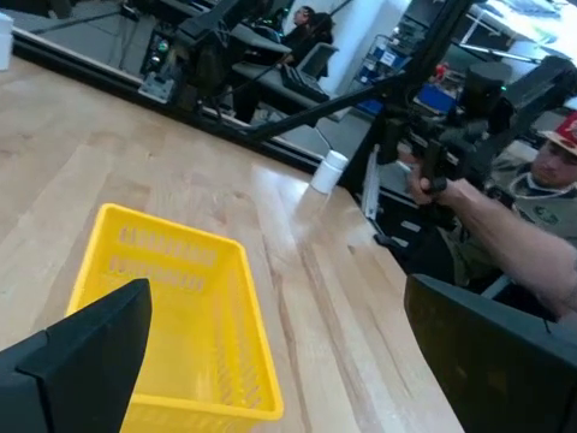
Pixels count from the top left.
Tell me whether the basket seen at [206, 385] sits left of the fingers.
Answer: yes
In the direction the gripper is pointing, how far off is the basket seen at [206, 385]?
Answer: 0.109 m
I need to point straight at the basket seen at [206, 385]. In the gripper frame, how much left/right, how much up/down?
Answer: left by 0.033 m, down by 0.136 m
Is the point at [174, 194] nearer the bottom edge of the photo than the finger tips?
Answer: no
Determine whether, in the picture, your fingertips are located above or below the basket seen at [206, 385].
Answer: above
